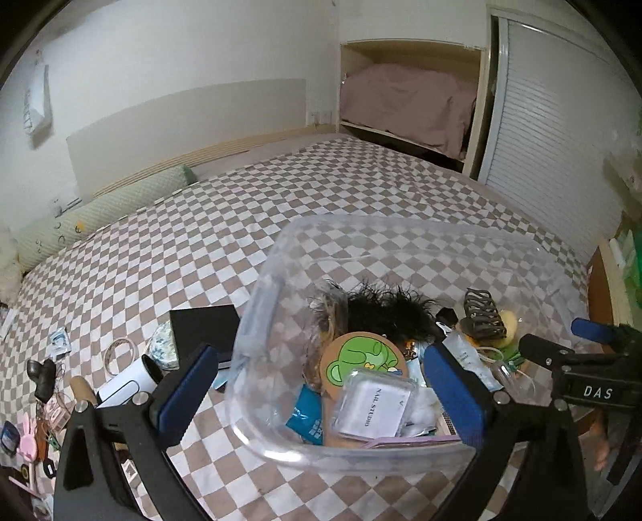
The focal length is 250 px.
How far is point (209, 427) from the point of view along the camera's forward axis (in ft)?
0.886

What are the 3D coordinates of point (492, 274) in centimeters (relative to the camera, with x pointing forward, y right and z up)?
(30.7, 26.4, 0.0)

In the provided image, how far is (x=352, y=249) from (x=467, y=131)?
2.957ft

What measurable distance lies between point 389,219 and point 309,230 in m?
0.098

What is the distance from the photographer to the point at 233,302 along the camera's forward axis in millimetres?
432

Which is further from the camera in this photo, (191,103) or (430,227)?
(191,103)

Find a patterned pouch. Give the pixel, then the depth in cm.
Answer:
[163,349], 32.8 cm

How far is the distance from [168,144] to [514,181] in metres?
1.418

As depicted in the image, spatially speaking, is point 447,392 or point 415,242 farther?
point 415,242

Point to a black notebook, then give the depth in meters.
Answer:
[201, 329], 0.328 meters

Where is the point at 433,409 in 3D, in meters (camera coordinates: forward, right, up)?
(0.202, 0.116, -0.136)

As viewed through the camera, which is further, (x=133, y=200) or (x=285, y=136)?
(x=285, y=136)

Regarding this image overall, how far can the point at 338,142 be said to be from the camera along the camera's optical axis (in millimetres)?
1083

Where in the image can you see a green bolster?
(104, 213)

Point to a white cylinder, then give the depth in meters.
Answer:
[129,385], 0.248 meters

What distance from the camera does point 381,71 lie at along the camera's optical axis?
911 millimetres

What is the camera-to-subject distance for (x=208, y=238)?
0.561m

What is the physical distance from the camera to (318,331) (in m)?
0.289

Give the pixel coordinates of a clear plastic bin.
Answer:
[257,305]

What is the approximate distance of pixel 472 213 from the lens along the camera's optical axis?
69.8 cm

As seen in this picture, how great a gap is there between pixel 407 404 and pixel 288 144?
3.716ft

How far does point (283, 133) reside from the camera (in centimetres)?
110.5

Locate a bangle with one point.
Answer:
(118, 353)
